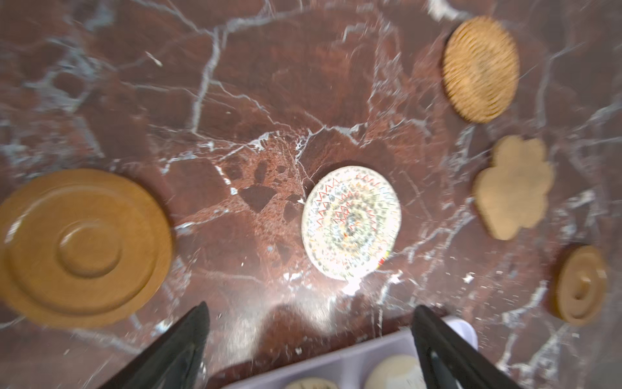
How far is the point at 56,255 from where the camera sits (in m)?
0.15

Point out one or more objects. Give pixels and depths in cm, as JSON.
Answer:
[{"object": "spiral mat", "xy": [351, 222], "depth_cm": 21.7}]

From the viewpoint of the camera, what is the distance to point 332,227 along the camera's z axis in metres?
0.21

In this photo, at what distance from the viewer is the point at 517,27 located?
0.27m

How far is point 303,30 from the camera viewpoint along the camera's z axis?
0.20 metres

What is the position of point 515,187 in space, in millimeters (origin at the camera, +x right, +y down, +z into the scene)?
(255, -7, 271)

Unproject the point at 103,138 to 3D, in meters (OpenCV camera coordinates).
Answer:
(-0.156, -0.039, 0.165)

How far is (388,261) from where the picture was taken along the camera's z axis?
238 mm

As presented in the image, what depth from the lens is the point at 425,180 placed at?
24.4 centimetres

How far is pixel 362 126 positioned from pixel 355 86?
0.120ft

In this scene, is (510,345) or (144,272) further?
(510,345)

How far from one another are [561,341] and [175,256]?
1.736 feet

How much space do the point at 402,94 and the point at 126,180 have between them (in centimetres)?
25.8

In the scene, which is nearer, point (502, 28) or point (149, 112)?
point (149, 112)

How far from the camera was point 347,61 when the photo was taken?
21.2 centimetres

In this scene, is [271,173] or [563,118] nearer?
[271,173]

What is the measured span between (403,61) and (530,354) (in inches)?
16.16

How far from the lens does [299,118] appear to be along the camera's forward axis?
0.20m
